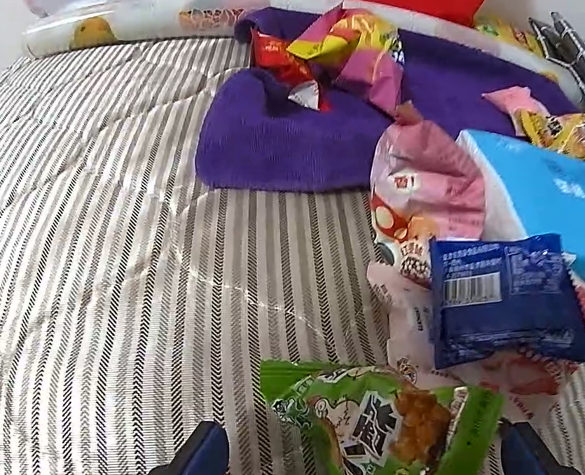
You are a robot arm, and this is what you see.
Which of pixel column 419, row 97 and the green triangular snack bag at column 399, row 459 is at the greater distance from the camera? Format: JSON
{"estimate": "pixel column 419, row 97"}
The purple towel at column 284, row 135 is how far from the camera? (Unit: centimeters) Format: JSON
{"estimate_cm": 19.5}
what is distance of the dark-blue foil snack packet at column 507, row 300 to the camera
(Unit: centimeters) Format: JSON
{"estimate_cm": 12.4}
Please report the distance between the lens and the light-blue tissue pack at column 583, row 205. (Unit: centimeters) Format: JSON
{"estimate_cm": 15.9}
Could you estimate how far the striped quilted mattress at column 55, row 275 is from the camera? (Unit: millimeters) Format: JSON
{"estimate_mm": 168}
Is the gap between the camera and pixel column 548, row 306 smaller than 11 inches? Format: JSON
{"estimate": true}
